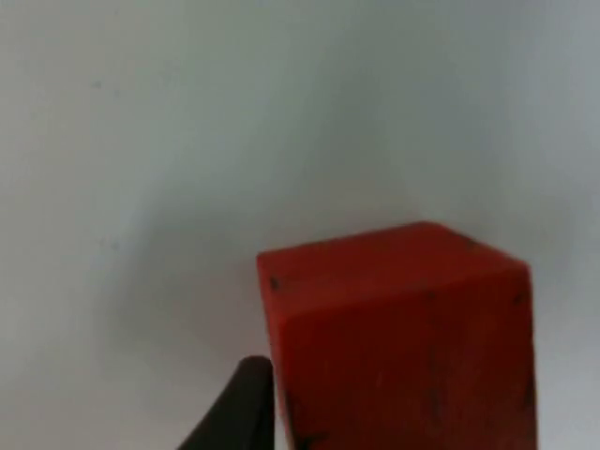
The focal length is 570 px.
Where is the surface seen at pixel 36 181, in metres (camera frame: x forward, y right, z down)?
(0.122, -0.056, -0.013)

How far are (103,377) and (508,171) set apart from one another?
10.6 cm

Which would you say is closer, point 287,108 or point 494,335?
point 494,335

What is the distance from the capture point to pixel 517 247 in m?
0.14

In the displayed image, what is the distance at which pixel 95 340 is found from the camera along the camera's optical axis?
13.0cm

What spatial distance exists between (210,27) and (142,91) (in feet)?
0.06

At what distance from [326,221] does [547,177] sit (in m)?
0.06

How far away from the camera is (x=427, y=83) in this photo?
0.13 metres

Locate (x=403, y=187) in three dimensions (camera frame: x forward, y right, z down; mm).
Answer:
(134, 24, -12)

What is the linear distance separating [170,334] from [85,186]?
38 mm

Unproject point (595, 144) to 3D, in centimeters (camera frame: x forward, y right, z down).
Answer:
(14.0, 7.2, -2.3)

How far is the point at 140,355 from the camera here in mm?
132

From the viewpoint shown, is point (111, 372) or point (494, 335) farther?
point (111, 372)

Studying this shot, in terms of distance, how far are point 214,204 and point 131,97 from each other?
28 millimetres

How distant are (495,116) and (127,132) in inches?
3.28

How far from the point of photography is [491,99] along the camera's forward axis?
133mm

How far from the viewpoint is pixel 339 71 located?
0.13m

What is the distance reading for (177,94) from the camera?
0.401 feet

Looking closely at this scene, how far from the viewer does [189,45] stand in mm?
120

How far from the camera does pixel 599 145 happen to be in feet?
0.46
